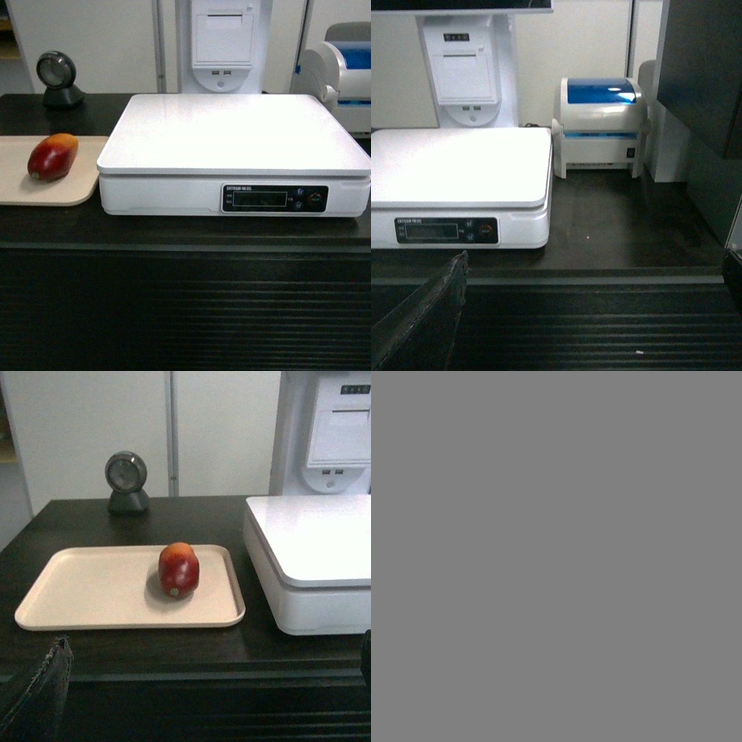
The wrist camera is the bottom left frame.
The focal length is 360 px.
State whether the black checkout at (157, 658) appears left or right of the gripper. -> Left.
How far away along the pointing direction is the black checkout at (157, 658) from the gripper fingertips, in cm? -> Approximately 22.9cm.
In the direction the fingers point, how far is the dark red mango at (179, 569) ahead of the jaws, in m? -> Approximately 0.348m.
